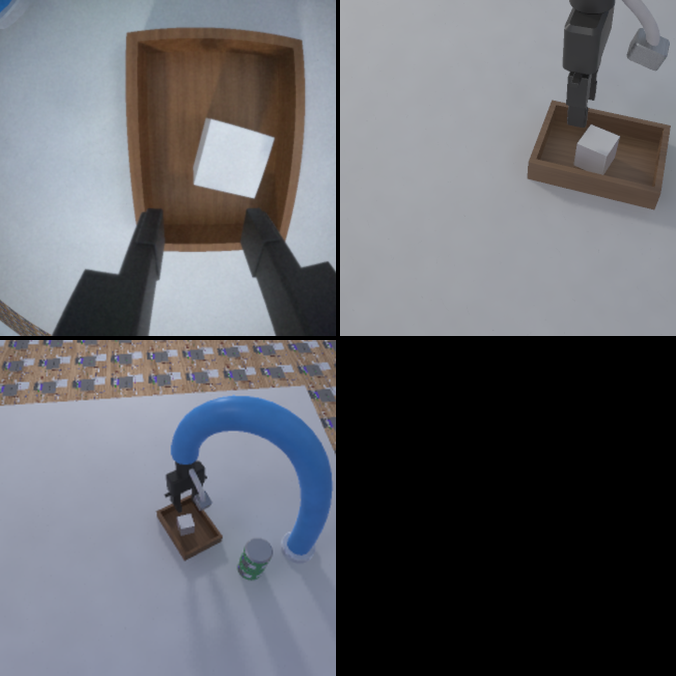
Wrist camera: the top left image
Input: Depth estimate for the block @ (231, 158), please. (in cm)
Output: 11.0 centimetres.
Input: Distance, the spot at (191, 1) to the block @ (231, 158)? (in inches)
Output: 5.3 inches.
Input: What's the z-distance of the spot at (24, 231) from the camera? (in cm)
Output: 20.8 centimetres.
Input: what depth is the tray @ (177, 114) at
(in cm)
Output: 14.6 centimetres.
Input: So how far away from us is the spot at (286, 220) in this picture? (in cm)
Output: 12.9 centimetres.
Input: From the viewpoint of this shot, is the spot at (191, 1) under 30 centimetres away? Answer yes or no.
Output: Yes.
